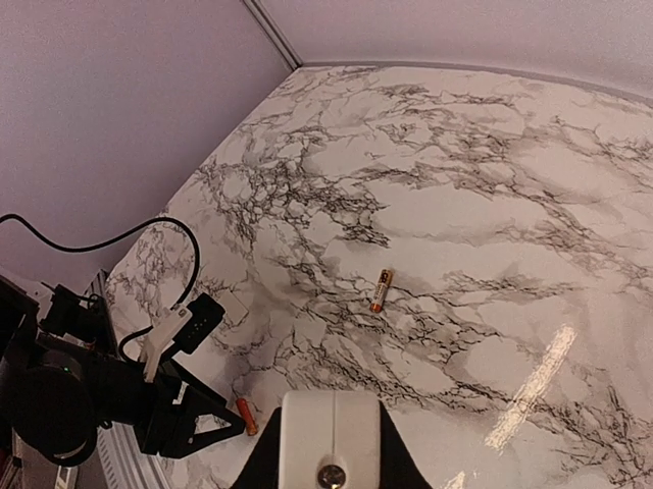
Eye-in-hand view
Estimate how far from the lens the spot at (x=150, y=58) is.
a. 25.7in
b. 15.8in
a.

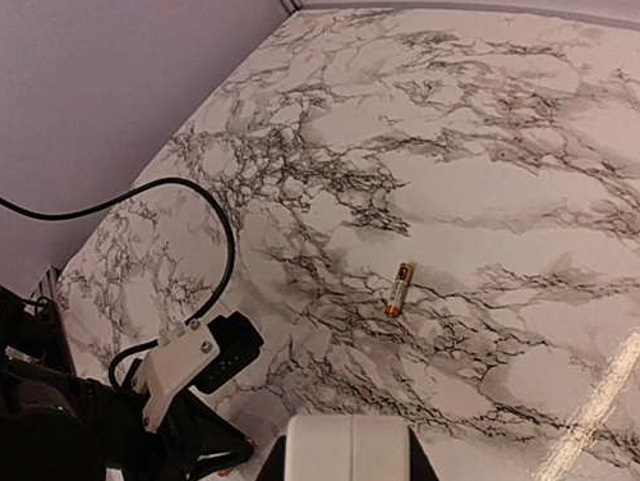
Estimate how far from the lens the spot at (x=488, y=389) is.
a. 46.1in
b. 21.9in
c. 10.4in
c.

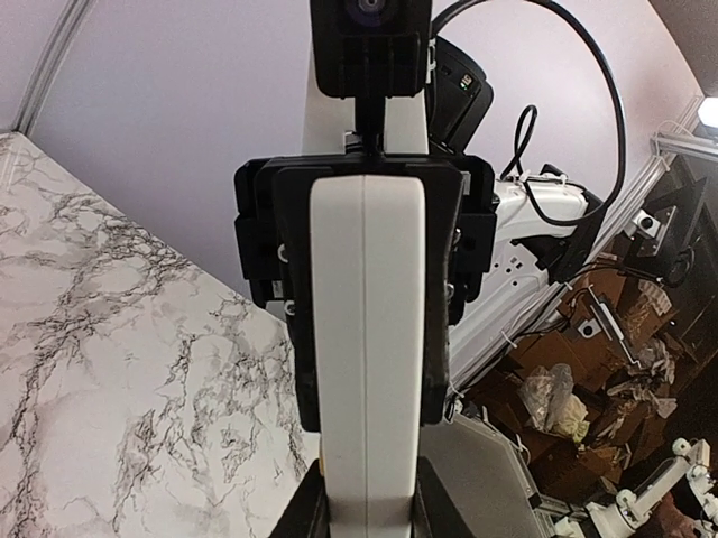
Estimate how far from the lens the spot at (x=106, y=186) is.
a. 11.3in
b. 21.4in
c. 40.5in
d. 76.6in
b.

